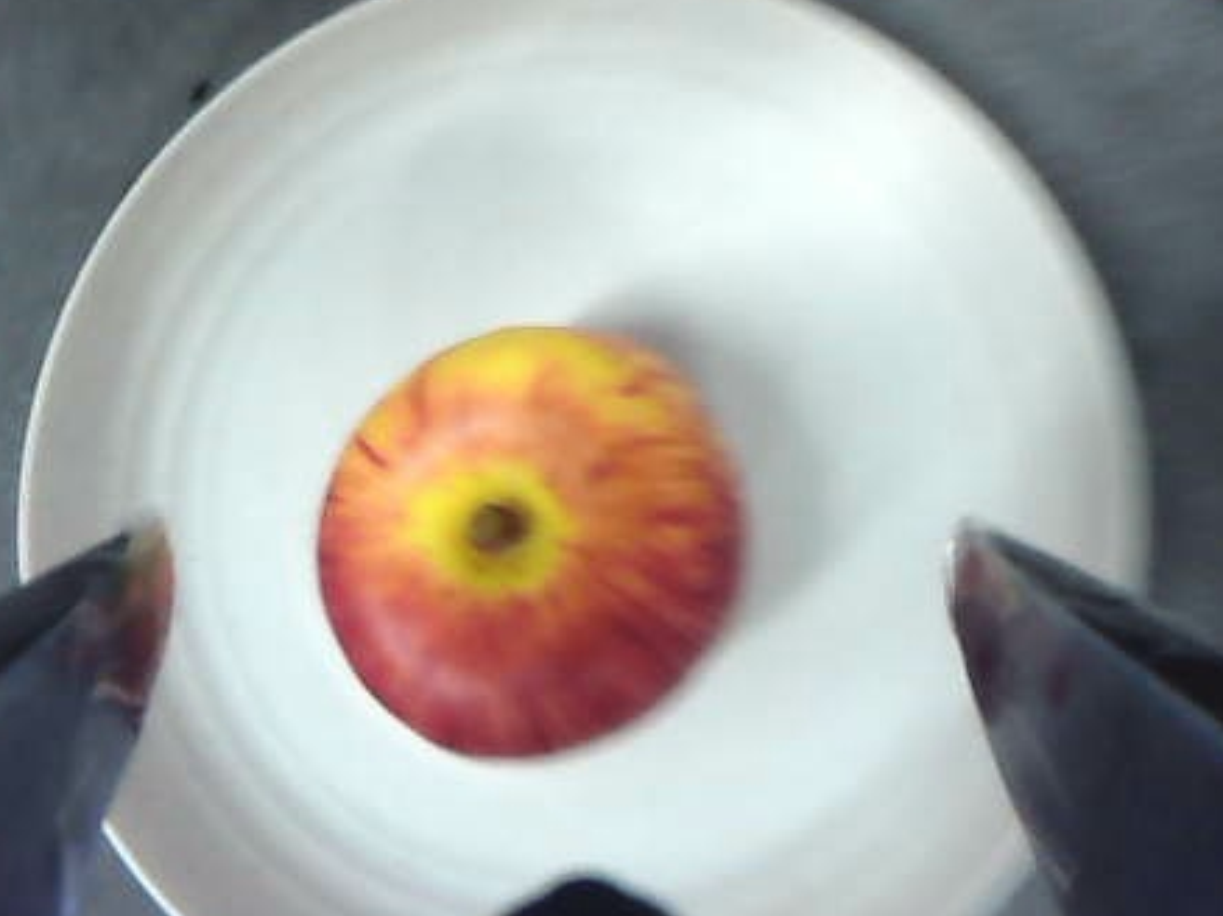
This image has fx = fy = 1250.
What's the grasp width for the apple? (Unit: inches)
2.6 in
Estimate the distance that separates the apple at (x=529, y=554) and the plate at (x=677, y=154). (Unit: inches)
3.9 in
